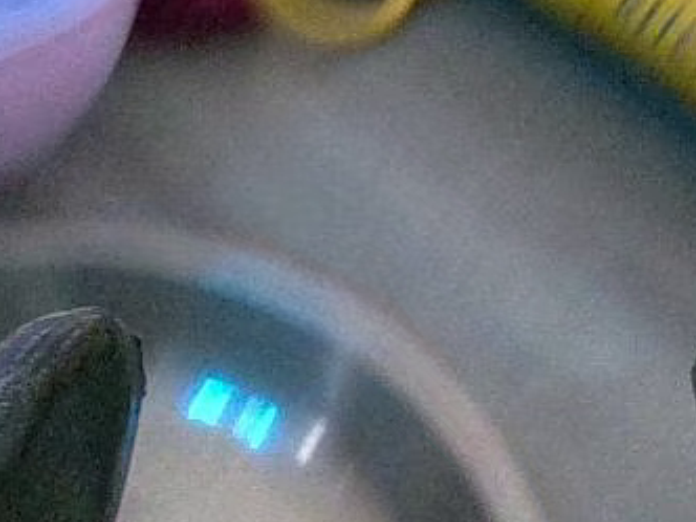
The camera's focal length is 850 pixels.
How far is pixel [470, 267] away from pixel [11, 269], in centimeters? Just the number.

11

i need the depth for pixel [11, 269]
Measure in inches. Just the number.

6

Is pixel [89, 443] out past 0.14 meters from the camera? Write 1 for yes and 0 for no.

0

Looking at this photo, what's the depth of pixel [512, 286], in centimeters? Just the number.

22

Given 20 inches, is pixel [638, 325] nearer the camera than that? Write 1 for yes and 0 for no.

1

